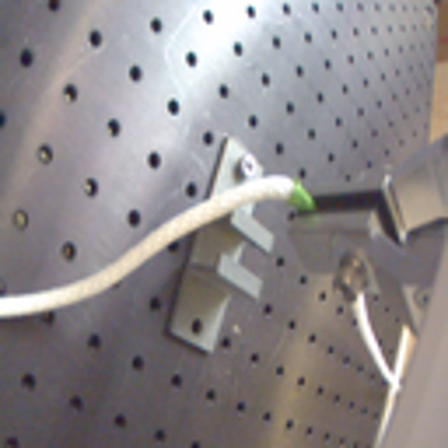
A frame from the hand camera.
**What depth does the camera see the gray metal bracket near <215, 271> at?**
about 17.3 centimeters

